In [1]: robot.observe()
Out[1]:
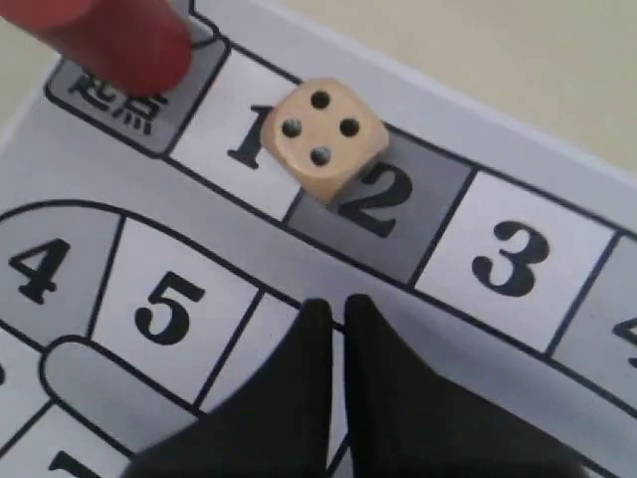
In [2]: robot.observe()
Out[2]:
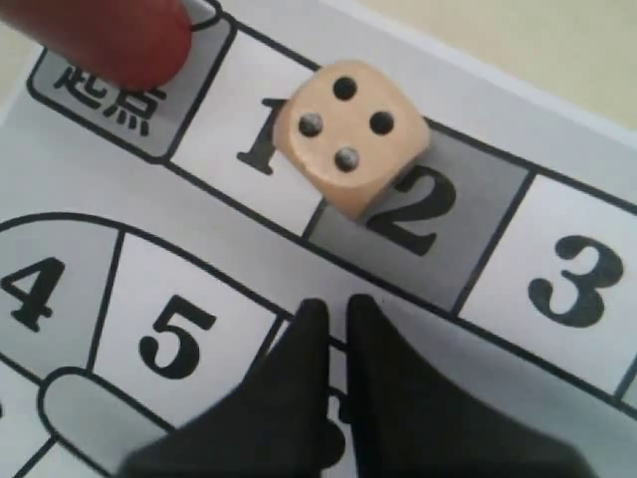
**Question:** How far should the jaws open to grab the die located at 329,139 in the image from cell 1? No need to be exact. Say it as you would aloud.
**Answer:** three centimetres

